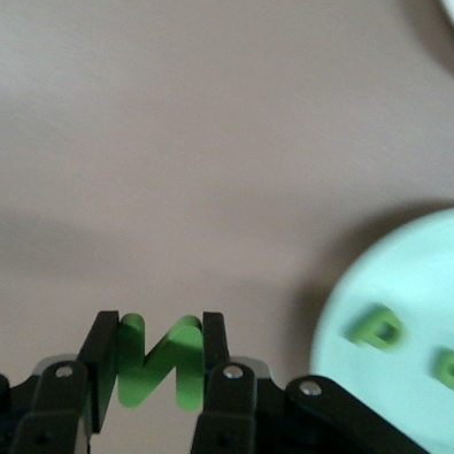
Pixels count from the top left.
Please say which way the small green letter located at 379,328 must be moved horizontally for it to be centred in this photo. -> left
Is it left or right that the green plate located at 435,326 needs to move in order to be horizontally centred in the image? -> left
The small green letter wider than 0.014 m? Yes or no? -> Yes
